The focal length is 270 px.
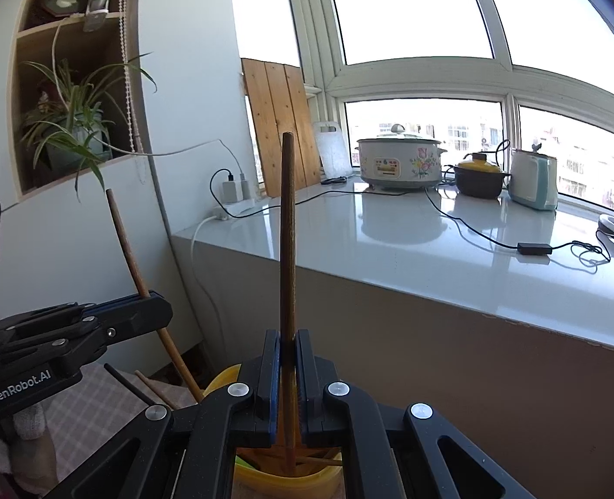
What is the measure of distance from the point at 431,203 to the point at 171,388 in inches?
25.61

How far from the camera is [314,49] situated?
0.831 metres

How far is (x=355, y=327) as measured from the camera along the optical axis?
31.3cm

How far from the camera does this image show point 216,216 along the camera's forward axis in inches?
23.68

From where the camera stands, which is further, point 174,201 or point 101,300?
point 174,201

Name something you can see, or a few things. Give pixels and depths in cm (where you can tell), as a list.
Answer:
- yellow holder (293, 484): 13.0 cm
- white counter (423, 249): 35.0 cm
- slanted chopstick (127, 249)
- cloth (88, 397): 31.5 cm
- cooker (399, 158): 64.2 cm

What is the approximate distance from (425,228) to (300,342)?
38.5 centimetres

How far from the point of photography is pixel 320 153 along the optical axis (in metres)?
0.924

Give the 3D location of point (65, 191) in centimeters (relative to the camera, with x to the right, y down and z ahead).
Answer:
(-44.7, -12.1, 34.2)

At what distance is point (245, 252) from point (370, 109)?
824 mm

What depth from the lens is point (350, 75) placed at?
84.5 cm

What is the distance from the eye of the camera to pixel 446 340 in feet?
0.791

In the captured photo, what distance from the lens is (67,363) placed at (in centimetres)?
7.1

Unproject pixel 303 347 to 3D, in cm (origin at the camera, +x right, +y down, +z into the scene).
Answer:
(-0.1, 3.8, 9.9)

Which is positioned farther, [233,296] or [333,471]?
[233,296]

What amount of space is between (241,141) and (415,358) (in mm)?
641

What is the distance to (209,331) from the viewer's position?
0.605 metres

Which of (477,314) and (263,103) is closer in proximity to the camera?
(477,314)
